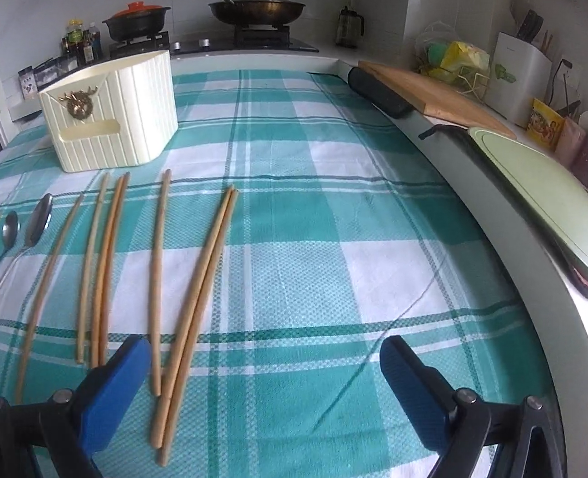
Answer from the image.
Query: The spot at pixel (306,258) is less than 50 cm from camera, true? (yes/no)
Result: yes
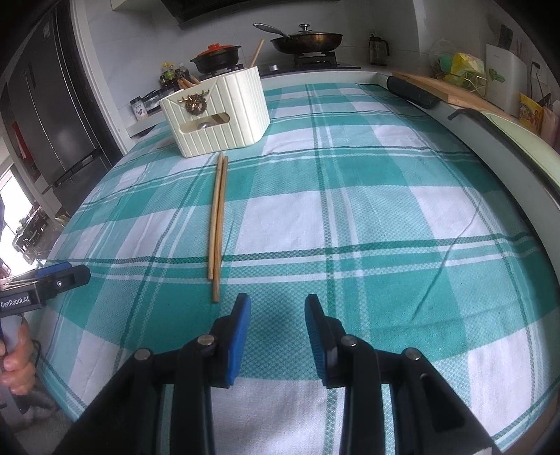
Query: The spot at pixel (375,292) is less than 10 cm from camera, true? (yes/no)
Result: no
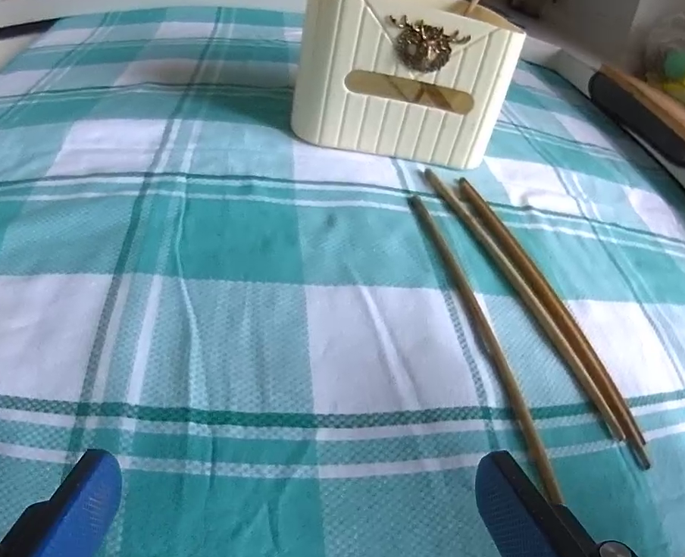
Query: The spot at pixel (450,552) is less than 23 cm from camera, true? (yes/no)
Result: yes
